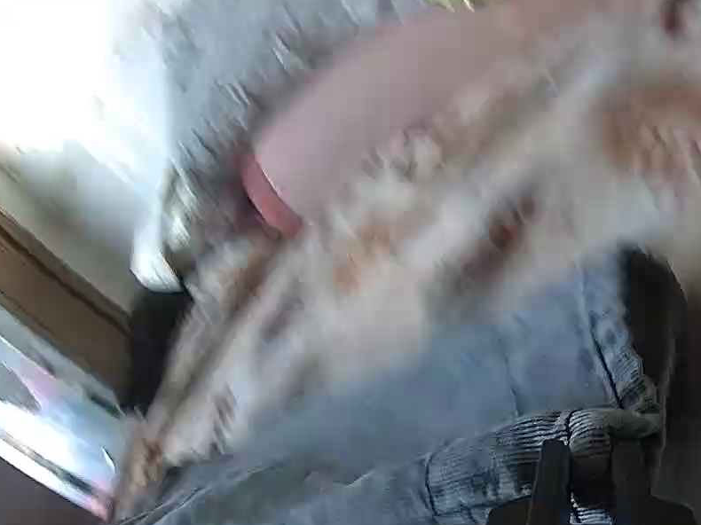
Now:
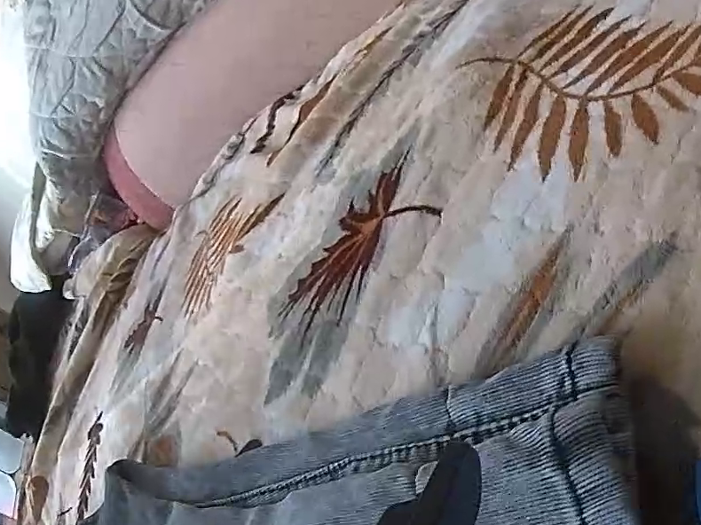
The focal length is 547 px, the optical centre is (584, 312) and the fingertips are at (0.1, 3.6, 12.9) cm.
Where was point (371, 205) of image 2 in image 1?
[515, 215]
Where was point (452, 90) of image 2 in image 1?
[577, 130]
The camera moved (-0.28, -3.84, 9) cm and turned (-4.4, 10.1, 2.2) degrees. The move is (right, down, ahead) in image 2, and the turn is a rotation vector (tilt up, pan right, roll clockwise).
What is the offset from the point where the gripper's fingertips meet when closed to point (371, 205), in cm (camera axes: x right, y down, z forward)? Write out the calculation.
Same point in image 1: (515, 215)
Lens distortion: too large to triangulate
Depth ≈ 29.5 cm
Right of the camera ≈ -12.3 cm
Down from the camera ≈ -6.2 cm
Offset = (right, down, depth) - fingertips = (-12.3, -6.2, 29.5) - (0.1, 3.6, 12.9) = (-12.4, -9.8, 16.6) cm
Between the fingers? no
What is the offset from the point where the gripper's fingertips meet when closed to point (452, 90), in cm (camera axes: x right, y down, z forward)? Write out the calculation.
Same point in image 1: (577, 130)
Lens distortion: too large to triangulate
Depth ≈ 30.2 cm
Right of the camera ≈ -7.9 cm
Down from the camera ≈ -13.3 cm
Offset = (right, down, depth) - fingertips = (-7.9, -13.3, 30.2) - (0.1, 3.6, 12.9) = (-8.0, -16.9, 17.3) cm
Between the fingers? no
